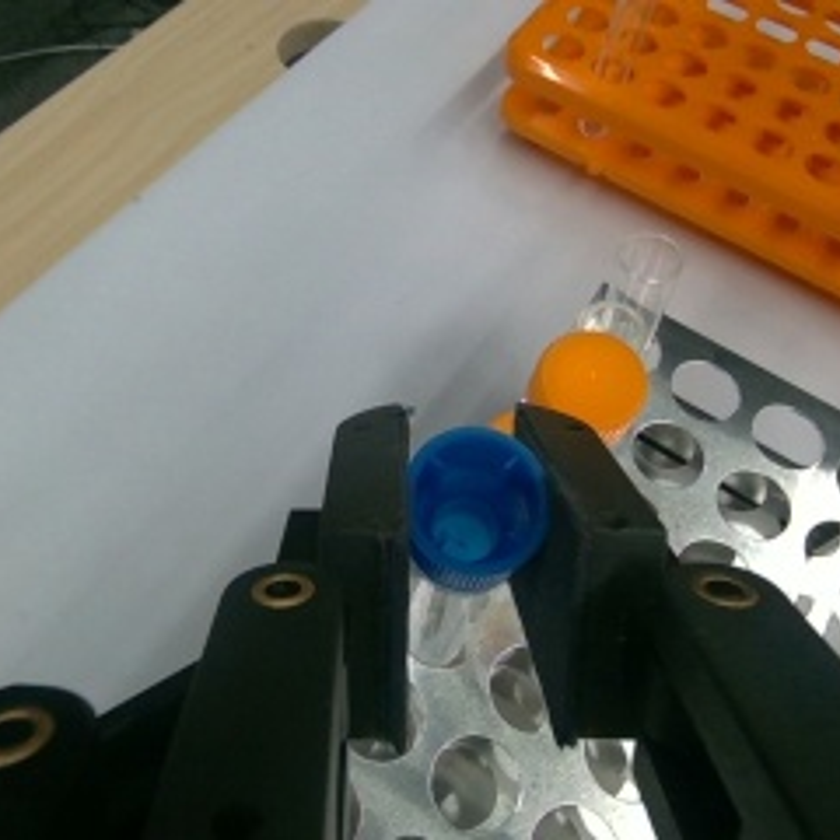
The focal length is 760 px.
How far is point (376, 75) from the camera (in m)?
0.365
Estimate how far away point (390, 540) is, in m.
0.076
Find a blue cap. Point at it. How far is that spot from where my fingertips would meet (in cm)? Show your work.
Where the fingertips would meet: pixel (453, 470), depth ≈ 11.4 cm
Blue cap: pixel (477, 498), depth ≈ 9.4 cm
Ahead = object depth − fingertip depth = 9.4 − 11.4 = -2.0 cm
Right of the fingertips ≈ 0.1 cm
Down from the fingertips ≈ 0.2 cm
Distance = √(ahead² + right² + down²) = √((-2.0)² + 0.1² + 0.2²) = 2.0 cm
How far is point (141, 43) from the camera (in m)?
0.400
